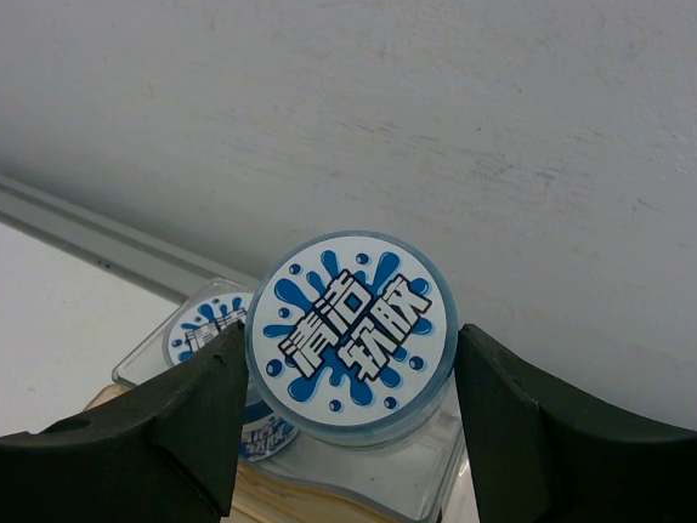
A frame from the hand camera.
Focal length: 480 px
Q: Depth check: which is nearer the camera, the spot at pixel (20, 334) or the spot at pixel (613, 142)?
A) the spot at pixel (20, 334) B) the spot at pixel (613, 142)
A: B
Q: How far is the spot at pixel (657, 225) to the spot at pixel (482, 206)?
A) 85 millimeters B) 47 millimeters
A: A
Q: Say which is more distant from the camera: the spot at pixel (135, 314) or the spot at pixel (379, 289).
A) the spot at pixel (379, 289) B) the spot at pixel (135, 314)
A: B
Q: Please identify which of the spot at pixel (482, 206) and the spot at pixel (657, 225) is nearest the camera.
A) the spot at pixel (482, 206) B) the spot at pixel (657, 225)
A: B
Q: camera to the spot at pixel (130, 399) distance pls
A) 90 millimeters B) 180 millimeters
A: A
